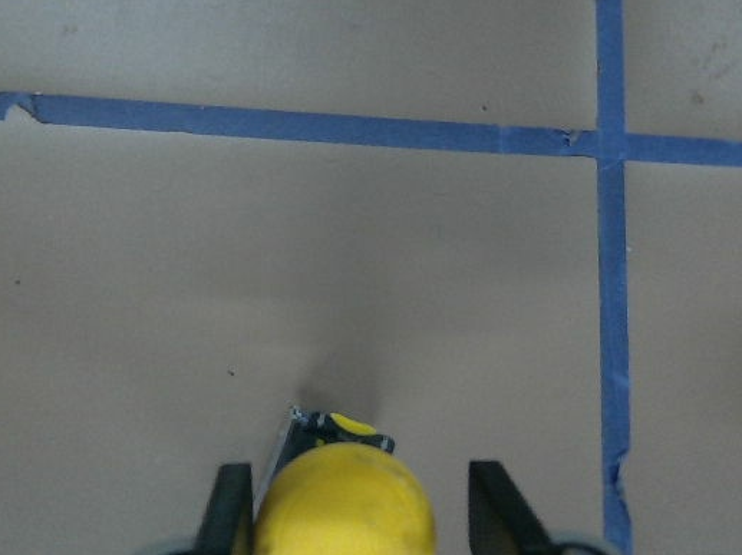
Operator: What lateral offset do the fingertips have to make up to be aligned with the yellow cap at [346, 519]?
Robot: Seen from the wrist camera, the yellow cap at [346, 519] is offset from the fingertips by 0.4 centimetres to the left.
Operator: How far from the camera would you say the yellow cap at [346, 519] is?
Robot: From the lens, the yellow cap at [346, 519] is about 14.1 centimetres away.
